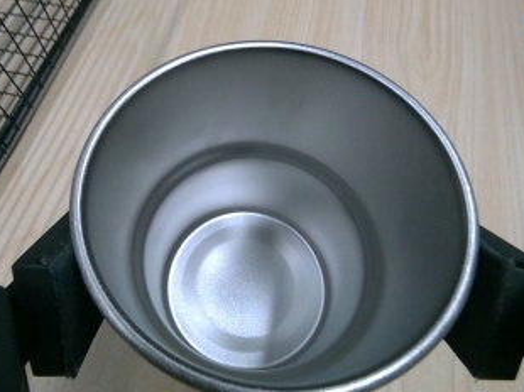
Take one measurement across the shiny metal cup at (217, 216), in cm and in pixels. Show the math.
Physical size ≈ 6.7 cm
Opposite edges: (71, 216), (475, 216)
Size in the image = 475 − 71 = 404 px
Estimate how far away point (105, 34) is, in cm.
20.8
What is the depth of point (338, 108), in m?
0.08
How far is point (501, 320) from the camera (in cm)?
6.3
